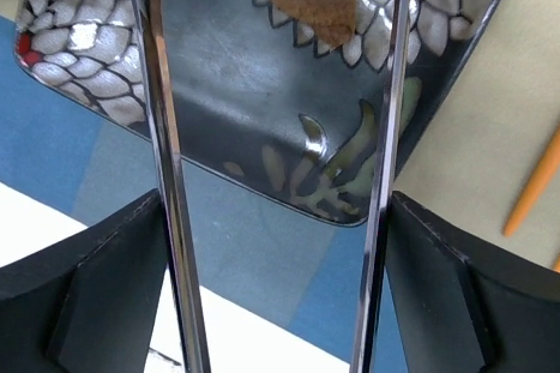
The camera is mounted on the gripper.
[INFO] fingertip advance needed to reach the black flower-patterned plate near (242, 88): 8.4 cm.
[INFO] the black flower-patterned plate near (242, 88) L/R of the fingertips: Left.
